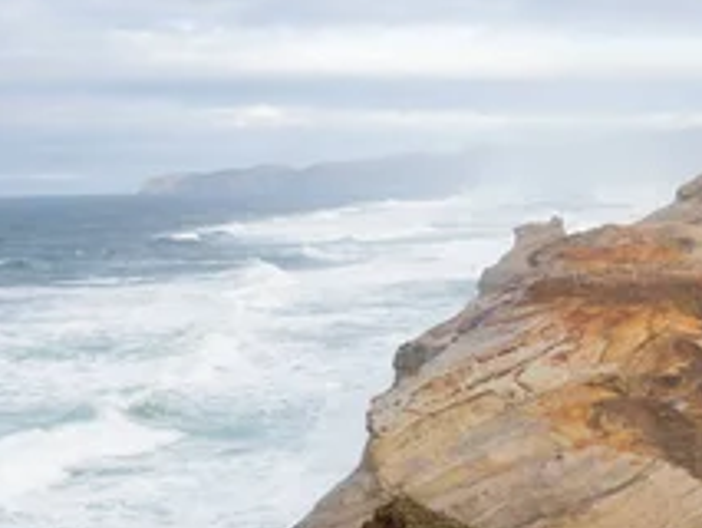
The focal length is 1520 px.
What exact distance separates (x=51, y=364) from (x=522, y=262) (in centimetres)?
1235

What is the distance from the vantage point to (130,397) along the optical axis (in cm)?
3332

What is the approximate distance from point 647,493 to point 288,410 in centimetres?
1511

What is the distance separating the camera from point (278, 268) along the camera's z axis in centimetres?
7231

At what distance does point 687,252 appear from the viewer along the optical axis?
30.1m

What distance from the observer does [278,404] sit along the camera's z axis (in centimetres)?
3192

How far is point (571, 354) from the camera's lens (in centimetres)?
2011

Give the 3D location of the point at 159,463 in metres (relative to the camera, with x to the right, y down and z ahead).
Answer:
(-3.16, 3.36, 26.60)

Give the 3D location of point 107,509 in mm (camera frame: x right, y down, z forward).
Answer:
(-3521, 3602, 23290)

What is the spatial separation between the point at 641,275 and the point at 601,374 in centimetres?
393

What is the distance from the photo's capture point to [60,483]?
25172 millimetres

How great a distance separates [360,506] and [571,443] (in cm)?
257

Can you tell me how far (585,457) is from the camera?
17.5 metres

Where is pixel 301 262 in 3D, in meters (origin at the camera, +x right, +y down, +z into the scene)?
(-2.37, -0.09, 77.16)

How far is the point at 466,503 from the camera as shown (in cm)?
1736

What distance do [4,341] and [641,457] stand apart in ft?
103

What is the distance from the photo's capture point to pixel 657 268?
24.2 meters

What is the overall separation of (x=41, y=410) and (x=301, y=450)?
287 inches
